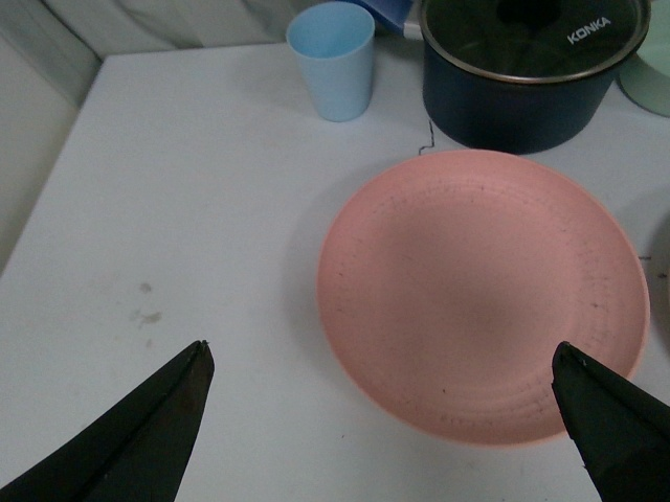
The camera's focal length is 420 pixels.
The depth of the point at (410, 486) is 272 mm.
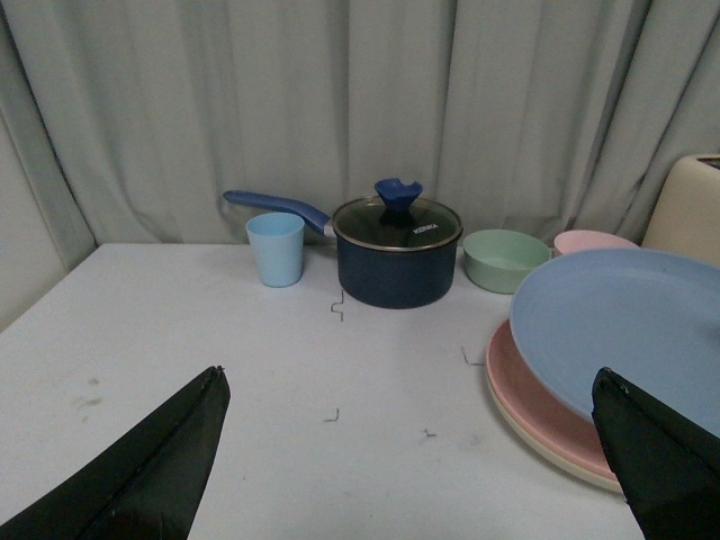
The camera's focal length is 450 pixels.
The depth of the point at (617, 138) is 602 mm.
